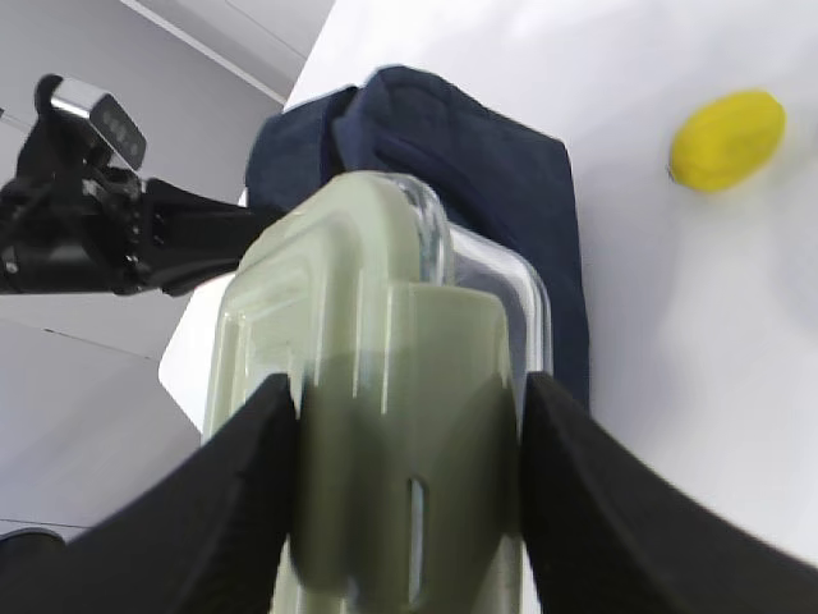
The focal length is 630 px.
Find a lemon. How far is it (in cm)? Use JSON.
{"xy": [729, 140], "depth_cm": 36.2}
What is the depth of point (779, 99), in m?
0.39
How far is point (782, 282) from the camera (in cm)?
35.4
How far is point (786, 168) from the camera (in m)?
0.37
